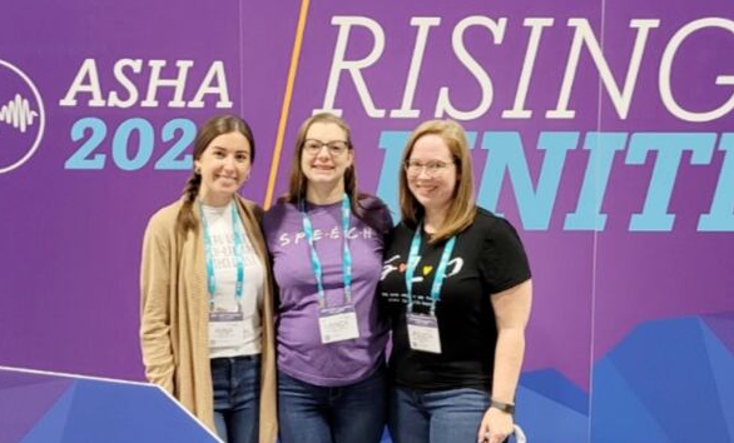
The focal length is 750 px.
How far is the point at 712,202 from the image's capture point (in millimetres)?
2270

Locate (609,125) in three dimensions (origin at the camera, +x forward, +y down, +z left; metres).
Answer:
(2.26, -0.29, -0.74)

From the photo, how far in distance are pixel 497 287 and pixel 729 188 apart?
0.99 m

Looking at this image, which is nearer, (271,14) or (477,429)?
(477,429)

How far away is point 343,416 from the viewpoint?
191 centimetres

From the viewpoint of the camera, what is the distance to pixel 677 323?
231 cm

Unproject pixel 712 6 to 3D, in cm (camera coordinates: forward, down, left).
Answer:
(222, -65, -104)

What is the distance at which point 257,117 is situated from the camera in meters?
2.33

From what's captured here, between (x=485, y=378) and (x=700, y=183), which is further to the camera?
(x=700, y=183)

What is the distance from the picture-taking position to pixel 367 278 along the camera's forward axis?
1.86 m

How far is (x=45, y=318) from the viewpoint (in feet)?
7.90

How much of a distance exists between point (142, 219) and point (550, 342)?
53.2 inches

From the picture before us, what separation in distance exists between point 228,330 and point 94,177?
2.72 feet

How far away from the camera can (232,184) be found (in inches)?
72.8

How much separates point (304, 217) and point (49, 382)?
2.32 feet

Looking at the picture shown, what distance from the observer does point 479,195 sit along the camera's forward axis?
231 centimetres

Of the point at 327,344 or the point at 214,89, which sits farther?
the point at 214,89

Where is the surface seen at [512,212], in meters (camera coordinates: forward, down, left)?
(2.32, -0.03, -0.46)

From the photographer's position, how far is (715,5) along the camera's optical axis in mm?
2218

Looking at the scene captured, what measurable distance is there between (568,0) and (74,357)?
75.0 inches

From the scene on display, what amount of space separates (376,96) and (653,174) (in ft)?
2.91
